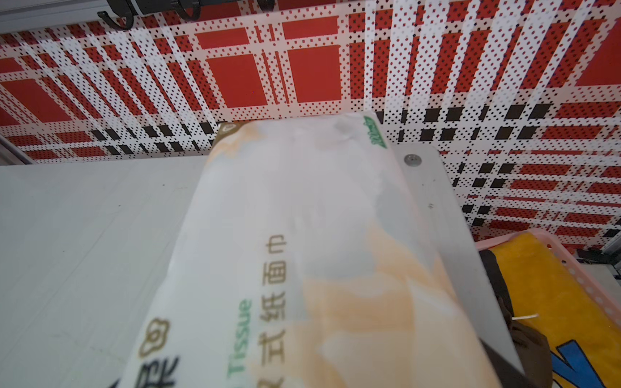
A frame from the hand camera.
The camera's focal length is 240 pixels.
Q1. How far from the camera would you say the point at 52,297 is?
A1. About 14.5 cm

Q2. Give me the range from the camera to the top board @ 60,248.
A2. About 17.1 cm

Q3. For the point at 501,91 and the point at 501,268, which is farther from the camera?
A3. The point at 501,268

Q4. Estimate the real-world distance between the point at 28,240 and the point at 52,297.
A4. About 7.0 cm

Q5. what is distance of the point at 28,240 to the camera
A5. About 18.1 cm

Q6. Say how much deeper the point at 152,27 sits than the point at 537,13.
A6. About 6.0 cm

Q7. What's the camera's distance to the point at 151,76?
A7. About 37.1 cm

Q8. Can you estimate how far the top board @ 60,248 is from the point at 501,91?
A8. About 48.5 cm

